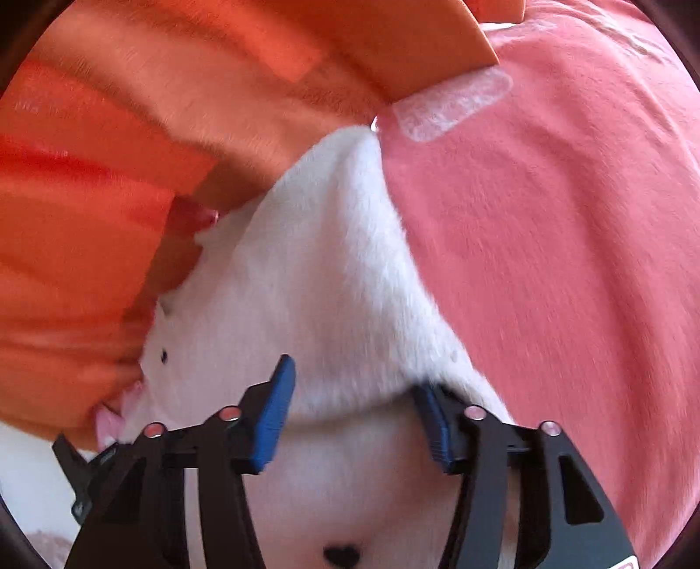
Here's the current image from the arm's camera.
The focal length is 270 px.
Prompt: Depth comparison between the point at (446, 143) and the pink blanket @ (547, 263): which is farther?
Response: The point at (446, 143) is deeper.

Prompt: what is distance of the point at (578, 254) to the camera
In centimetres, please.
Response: 10 centimetres.

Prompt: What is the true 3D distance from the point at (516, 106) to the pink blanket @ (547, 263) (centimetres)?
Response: I'd say 13 centimetres.

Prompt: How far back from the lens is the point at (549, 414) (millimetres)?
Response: Somewhere near 88 millimetres.

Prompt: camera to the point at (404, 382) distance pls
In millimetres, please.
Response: It's about 100 millimetres away.

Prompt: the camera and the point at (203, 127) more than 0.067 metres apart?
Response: Yes.

